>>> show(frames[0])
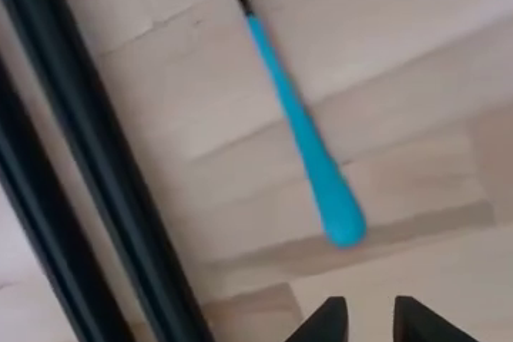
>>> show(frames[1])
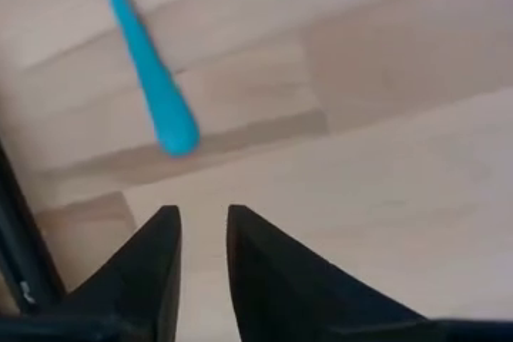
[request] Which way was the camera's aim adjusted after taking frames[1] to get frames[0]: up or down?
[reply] up
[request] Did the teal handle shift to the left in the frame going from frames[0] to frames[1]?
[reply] yes
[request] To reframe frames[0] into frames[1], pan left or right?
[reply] right
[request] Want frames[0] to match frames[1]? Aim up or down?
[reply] down
